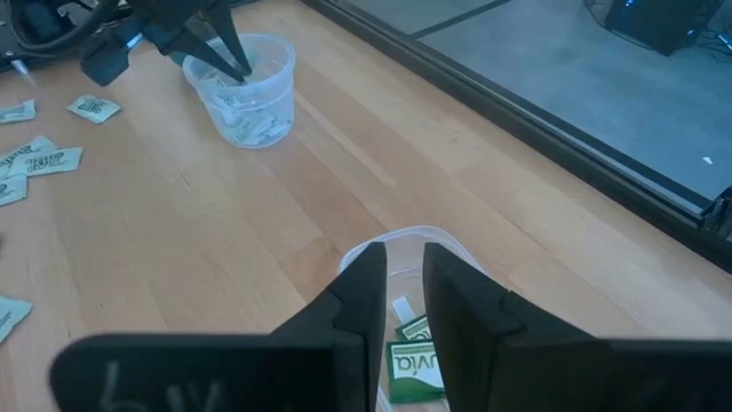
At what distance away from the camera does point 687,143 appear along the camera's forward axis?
68.56 inches

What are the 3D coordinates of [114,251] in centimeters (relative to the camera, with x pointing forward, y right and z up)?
(32.4, -22.0, -4.1)

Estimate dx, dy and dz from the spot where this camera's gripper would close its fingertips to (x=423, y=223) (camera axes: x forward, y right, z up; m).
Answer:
(0.235, 0.044, 0.001)

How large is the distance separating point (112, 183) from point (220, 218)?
130mm

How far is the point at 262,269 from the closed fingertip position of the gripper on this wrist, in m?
0.228

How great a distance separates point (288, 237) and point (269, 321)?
0.256ft

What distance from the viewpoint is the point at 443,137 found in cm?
42.3

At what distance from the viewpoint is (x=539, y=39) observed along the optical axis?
94.82 inches

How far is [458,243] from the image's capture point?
0.327 m

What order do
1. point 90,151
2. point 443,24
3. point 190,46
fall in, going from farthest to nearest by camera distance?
point 443,24 > point 90,151 > point 190,46

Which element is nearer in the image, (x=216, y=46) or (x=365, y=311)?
(x=365, y=311)

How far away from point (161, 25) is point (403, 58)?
318 mm

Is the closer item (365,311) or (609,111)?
(365,311)

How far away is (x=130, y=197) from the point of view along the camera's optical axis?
364mm

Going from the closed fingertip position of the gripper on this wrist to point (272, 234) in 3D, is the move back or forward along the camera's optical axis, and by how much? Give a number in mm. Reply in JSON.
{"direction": "forward", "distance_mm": 227}

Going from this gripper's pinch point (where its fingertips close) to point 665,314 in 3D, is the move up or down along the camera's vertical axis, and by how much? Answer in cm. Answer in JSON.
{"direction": "down", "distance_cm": 6.6}

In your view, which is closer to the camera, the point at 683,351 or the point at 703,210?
the point at 683,351

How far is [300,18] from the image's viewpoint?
0.630m

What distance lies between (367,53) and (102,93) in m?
0.363

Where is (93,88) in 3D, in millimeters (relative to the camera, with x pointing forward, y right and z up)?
(490, -362, 155)

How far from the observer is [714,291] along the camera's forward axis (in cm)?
29.2

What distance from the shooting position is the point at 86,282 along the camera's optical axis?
30.4 cm

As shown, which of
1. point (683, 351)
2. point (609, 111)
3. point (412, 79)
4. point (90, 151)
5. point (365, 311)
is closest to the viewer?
point (683, 351)

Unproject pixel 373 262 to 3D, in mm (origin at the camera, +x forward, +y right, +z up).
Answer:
(90, 2, -14)

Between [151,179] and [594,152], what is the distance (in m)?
0.458

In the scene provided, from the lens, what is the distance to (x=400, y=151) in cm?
40.8

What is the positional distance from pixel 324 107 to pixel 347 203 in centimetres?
15.9
